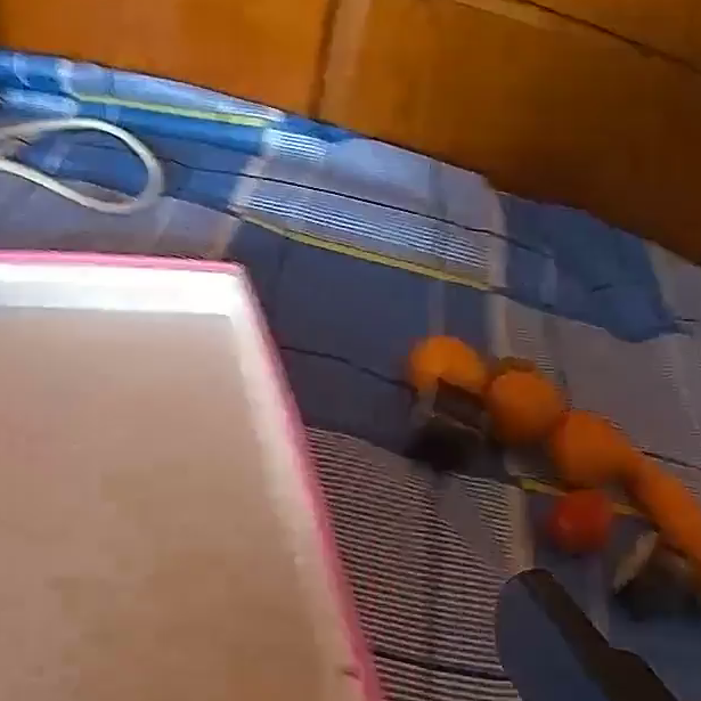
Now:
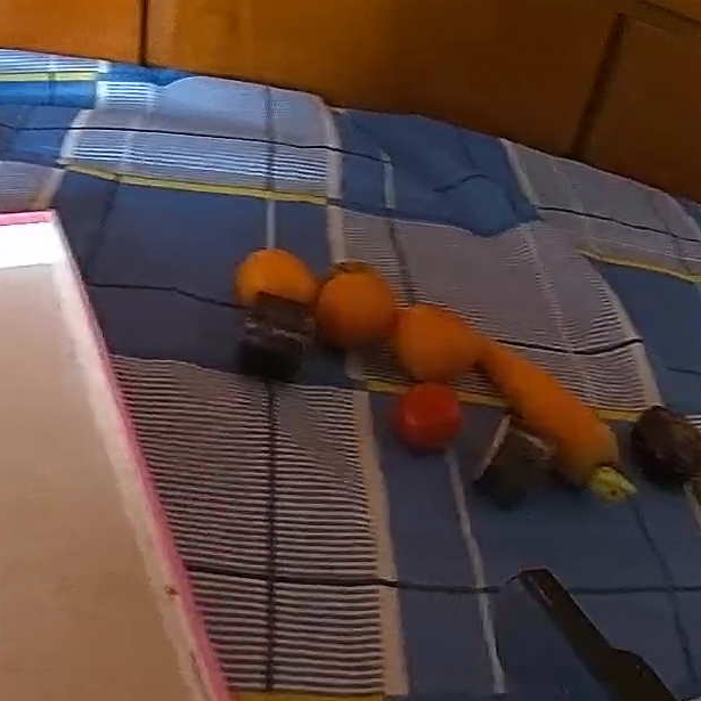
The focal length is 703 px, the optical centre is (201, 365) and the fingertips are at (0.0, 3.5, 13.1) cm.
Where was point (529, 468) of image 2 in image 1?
[667, 585]
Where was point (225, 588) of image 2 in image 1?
[381, 670]
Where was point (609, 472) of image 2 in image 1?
out of view
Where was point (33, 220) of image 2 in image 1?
[217, 270]
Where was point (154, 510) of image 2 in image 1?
[337, 592]
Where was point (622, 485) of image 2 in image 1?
out of view
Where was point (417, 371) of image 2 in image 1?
[573, 476]
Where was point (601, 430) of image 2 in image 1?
out of view
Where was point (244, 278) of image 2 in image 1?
[420, 361]
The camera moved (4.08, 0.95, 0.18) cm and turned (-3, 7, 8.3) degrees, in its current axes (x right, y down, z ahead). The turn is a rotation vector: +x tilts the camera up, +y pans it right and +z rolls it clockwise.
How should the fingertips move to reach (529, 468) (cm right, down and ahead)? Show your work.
Match in image 1: (667, 585)
Lens distortion: too large to triangulate
Depth by eye ≈ 25.7 cm
Right of the camera ≈ 13.1 cm
Down from the camera ≈ 4.1 cm
From the fingertips = (right, down, depth) − fingertips = (13.1, 4.1, 25.7) − (0.0, 3.5, 13.1) = (13.1, 0.6, 12.6) cm
Between the fingers? no
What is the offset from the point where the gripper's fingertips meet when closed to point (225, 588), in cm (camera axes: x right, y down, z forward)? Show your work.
Match in image 1: (381, 670)
Lens distortion: too large to triangulate
Depth by eye ≈ 22.7 cm
Right of the camera ≈ 0.8 cm
Down from the camera ≈ 7.5 cm
From the fingertips = (right, down, depth) − fingertips = (0.8, 7.5, 22.7) − (0.0, 3.5, 13.1) = (0.8, 4.0, 9.6) cm
Between the fingers? no
